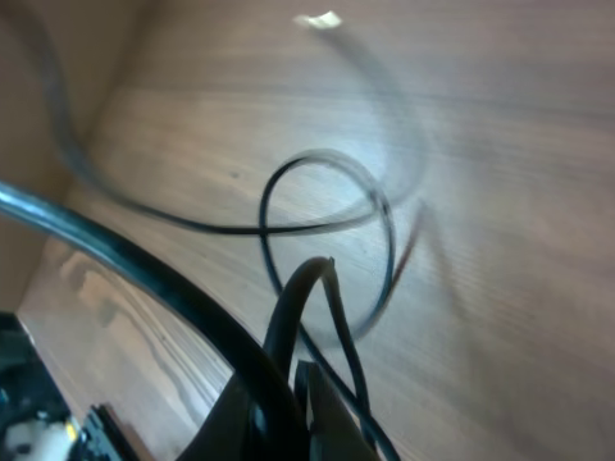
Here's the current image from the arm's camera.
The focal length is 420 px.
In this picture, how far from the camera is the spot at pixel (x=408, y=172) (metres)? Answer in a sentence.
The camera sees the spot at pixel (x=408, y=172) at a depth of 0.392 m.
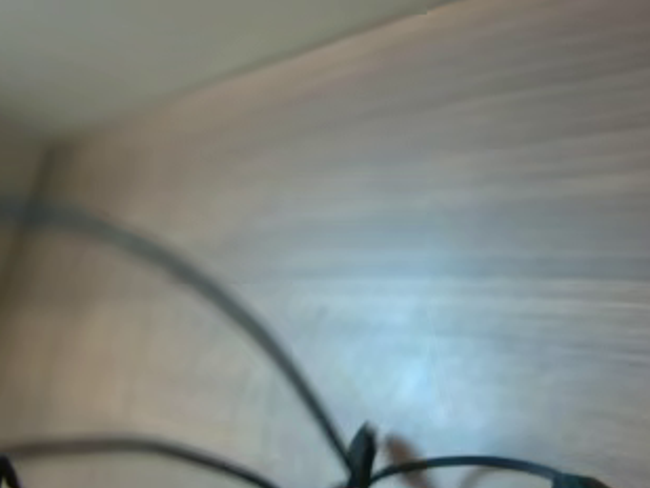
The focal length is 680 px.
In this picture, how far from the camera is the spot at pixel (x=398, y=259) (metres)? Answer in a sentence.
The camera sees the spot at pixel (x=398, y=259) at a depth of 0.493 m.
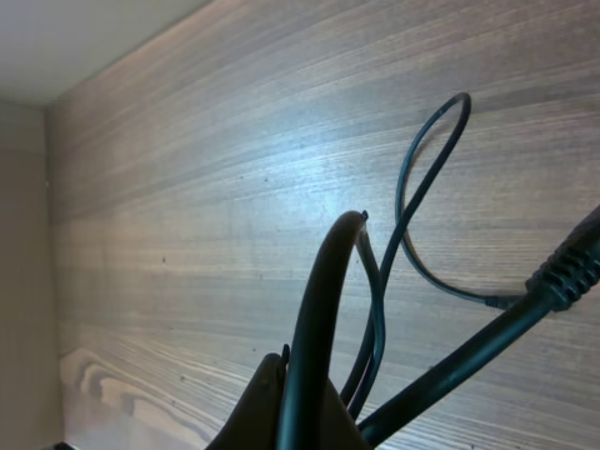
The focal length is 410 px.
In this picture, how far from the camera is the spot at pixel (x=294, y=115) (metres)? Answer in a sentence.
The camera sees the spot at pixel (x=294, y=115) at a depth of 0.477 m.
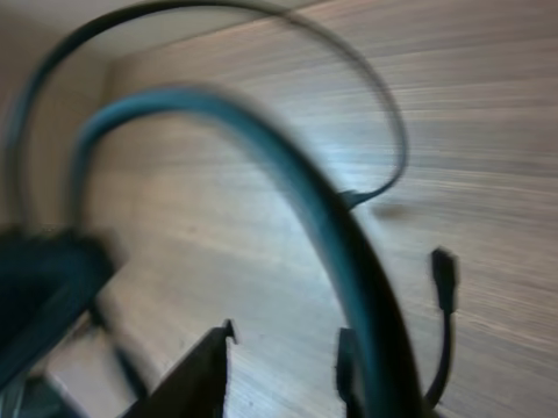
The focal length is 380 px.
In this picture, how far from the camera is the spot at pixel (x=453, y=28) (metres)? Answer in a sentence.
The camera sees the spot at pixel (x=453, y=28) at a depth of 0.408 m.
